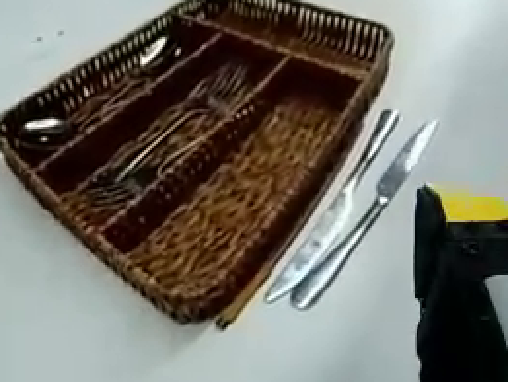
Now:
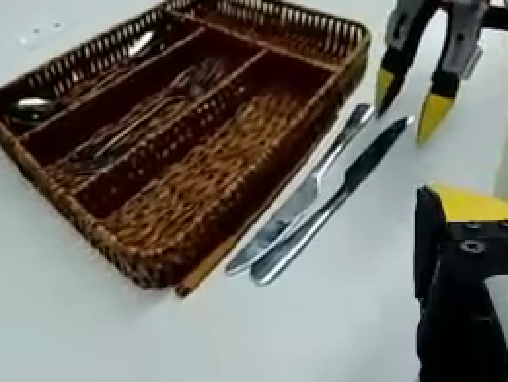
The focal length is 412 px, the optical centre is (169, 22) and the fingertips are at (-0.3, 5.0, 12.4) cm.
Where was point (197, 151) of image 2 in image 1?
[224, 169]
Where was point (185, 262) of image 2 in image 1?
[226, 294]
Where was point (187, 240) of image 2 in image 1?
[230, 275]
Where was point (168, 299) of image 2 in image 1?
[207, 333]
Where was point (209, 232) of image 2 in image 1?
[248, 263]
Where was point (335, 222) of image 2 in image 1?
[370, 238]
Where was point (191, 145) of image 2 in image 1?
[217, 163]
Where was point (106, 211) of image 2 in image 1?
[134, 242]
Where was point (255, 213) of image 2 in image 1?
[290, 235]
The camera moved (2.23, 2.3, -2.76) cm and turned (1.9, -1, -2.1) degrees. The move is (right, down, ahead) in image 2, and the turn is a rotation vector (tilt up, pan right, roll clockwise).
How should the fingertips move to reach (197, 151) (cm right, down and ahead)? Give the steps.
Same point in image 1: (224, 169)
Lens distortion: too large to triangulate
Depth by eye ≈ 35.6 cm
Right of the camera ≈ 2.5 cm
Down from the camera ≈ 11.5 cm
Offset = (right, down, depth) - fingertips = (2.5, 11.5, 35.6) - (-0.3, 5.0, 12.4) = (2.8, 6.5, 23.2) cm
Would the fingertips close on that exact spot? no
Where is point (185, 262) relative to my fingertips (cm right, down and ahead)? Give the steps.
Same point in image 1: (226, 294)
Lens distortion: too large to triangulate
Depth by eye ≈ 24.6 cm
Right of the camera ≈ 1.1 cm
Down from the camera ≈ 16.3 cm
Offset = (right, down, depth) - fingertips = (1.1, 16.3, 24.6) - (-0.3, 5.0, 12.4) = (1.4, 11.3, 12.2) cm
Would the fingertips close on that exact spot? no
